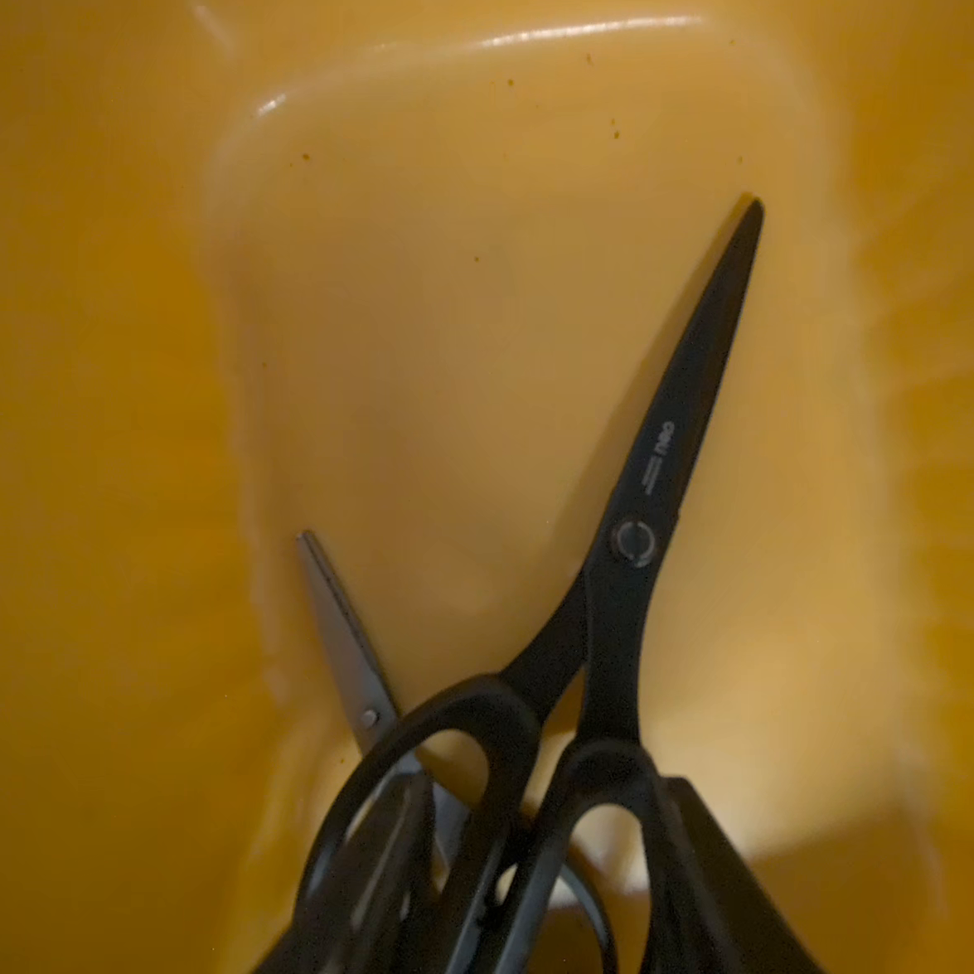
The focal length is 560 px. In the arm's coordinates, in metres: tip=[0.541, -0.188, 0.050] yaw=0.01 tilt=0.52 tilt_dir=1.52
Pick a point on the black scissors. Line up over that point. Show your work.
Black scissors: at (498, 706)
Going straight down, the gripper lands at: (533, 782)
Error right in the picture ≈ -0.006 m
Error up in the picture ≈ 0.012 m
Picture right, in the arm's axes = (cos(yaw), sin(yaw)) = (cos(0.01), sin(0.01)) = (1.000, 0.010)
Picture up, in the arm's axes = (-sin(yaw), cos(yaw)) = (-0.010, 1.000)
Move = error right * picture right + error up * picture up = -0.006 * (1.000, 0.010) + 0.012 * (-0.010, 1.000) = (-0.006, 0.012) m
Goal = tip + move = (0.541, -0.188) + (-0.006, 0.012) = (0.535, -0.176) m
Length of the move = sqrt((-0.006)^2 + 0.012^2) = 0.013 m
Already lined up (within 0.02 m)? 0.013 < 0.02, so yes
